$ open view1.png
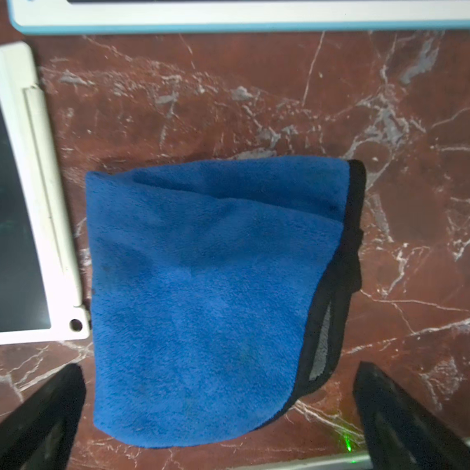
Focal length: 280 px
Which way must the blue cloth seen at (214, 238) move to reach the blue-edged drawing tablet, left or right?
left
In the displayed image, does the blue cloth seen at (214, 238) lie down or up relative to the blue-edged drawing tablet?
down
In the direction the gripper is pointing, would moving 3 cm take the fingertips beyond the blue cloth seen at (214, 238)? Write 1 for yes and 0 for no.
0
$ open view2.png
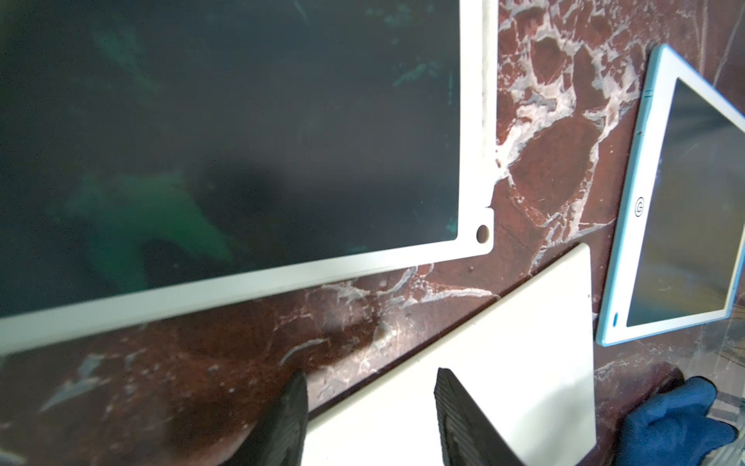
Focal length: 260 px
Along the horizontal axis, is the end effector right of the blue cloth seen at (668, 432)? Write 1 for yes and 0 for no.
0
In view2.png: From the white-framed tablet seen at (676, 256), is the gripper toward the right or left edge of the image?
left
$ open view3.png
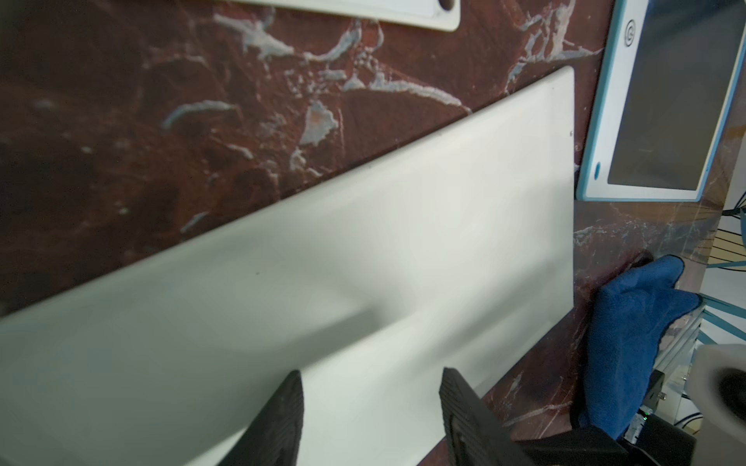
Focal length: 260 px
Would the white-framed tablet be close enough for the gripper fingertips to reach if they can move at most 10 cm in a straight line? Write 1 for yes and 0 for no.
0
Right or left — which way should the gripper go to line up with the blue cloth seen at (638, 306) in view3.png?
right
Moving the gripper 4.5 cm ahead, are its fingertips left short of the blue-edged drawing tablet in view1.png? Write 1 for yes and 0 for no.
1
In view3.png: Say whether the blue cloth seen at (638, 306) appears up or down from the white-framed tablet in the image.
down
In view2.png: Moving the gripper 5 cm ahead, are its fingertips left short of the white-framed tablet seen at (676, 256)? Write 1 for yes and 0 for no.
1
